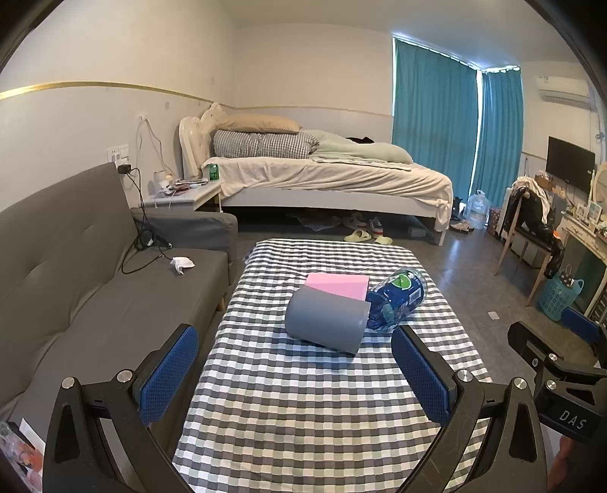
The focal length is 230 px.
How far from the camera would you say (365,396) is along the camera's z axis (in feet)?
0.764

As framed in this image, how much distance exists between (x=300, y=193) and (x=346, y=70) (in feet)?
7.430

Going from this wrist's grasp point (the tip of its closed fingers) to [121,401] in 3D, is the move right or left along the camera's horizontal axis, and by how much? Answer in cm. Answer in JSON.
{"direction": "left", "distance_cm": 5.5}

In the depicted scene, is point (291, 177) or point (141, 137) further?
point (291, 177)

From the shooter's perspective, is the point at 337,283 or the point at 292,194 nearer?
the point at 337,283

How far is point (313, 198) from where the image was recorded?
1639mm

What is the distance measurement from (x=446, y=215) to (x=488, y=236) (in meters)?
1.239

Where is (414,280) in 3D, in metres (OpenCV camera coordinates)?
(0.187, 0.033, 0.331)

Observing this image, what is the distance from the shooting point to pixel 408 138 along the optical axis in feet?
8.899

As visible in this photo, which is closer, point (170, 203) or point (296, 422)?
point (296, 422)

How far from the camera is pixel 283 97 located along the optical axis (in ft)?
8.291

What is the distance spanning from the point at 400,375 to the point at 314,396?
0.117 meters

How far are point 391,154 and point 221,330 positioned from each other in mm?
2247

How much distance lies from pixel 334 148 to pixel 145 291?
1939 millimetres

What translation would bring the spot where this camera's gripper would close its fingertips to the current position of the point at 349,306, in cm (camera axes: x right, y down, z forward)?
(6.7, 2.3, 14.8)

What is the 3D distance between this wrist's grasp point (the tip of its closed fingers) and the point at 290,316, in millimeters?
164

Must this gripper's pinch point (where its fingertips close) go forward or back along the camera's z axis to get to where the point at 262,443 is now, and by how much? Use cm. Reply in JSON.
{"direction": "forward", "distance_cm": 5.1}

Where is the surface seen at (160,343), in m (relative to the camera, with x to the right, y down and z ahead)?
(-0.360, 0.224, 0.521)

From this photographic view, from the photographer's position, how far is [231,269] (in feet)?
3.348

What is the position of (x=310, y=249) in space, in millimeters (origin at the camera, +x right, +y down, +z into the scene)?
(37, -24, 553)

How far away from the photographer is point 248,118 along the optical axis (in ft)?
5.525

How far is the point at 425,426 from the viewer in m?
0.185

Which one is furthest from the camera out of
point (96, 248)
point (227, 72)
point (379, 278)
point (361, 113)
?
point (361, 113)

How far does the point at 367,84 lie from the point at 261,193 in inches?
93.74

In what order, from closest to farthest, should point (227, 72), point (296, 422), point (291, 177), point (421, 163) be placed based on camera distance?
point (296, 422) < point (291, 177) < point (227, 72) < point (421, 163)

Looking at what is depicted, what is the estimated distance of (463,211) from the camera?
2819mm

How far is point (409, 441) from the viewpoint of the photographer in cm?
17.2
